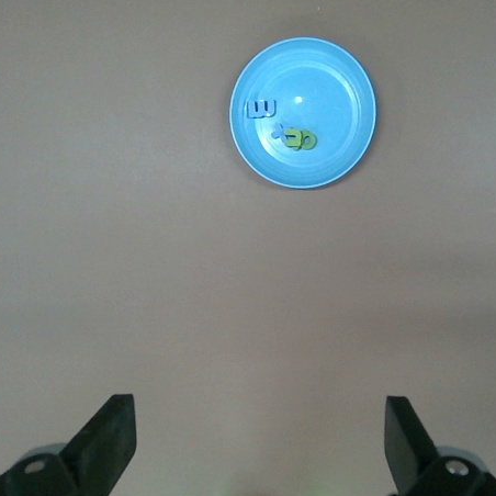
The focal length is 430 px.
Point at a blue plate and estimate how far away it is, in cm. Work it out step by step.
Position in the image: (303, 100)
Endpoints: (250, 165), (354, 60)
Span in pixels = sqrt((354 - 250)^2 + (165 - 60)^2) = 148 px
True span: about 19.8 cm
Depth = focal length * true span / span in pixels = 430 * 19.8 / 148 = 57.5 cm
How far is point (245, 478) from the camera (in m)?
0.688
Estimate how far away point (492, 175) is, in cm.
59.5
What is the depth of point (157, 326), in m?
0.661
